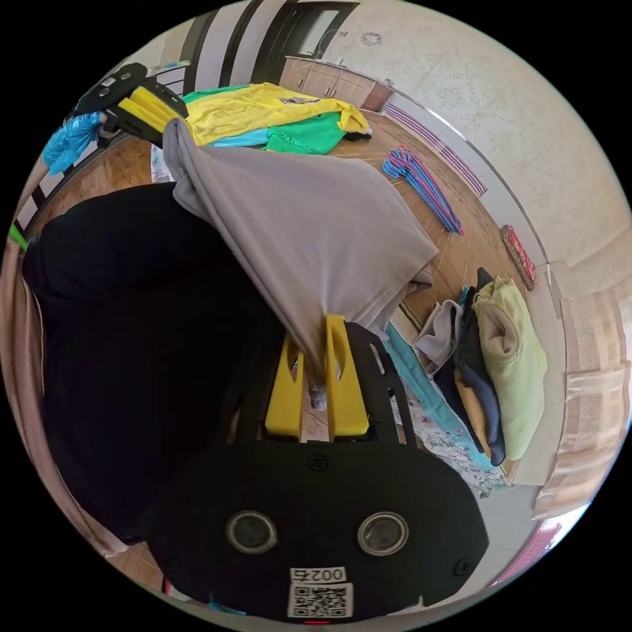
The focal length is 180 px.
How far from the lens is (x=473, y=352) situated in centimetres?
25.6

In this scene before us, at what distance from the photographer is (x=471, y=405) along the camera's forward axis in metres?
0.25

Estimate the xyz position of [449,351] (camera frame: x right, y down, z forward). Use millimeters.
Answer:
(282, 66, 329)

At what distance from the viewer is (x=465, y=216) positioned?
0.81 meters

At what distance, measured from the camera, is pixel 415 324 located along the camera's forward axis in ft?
1.17

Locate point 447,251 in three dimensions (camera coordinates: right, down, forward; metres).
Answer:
(0.452, -0.236, 0.521)

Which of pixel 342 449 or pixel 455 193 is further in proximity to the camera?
pixel 455 193

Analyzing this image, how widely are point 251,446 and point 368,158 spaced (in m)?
0.85

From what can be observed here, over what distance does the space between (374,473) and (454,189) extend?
1.75m

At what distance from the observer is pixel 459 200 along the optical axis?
0.90 meters

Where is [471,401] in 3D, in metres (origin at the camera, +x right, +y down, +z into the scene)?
(0.281, 0.149, 0.246)

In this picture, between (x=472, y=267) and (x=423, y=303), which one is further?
(x=472, y=267)

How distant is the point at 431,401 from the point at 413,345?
19.1 cm

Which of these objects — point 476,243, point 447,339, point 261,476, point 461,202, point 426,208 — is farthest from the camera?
point 461,202

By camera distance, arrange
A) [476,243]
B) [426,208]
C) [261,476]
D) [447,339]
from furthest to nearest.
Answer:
[476,243] → [426,208] → [447,339] → [261,476]

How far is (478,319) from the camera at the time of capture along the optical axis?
28.2 centimetres

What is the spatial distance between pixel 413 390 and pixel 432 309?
204 millimetres

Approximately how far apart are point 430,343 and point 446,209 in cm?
64.6

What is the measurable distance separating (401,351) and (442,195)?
0.72 meters

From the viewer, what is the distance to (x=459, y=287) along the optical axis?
0.49m

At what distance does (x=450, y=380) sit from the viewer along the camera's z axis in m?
0.31

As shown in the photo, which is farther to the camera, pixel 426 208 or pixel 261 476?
pixel 426 208

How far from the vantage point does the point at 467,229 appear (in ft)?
2.41
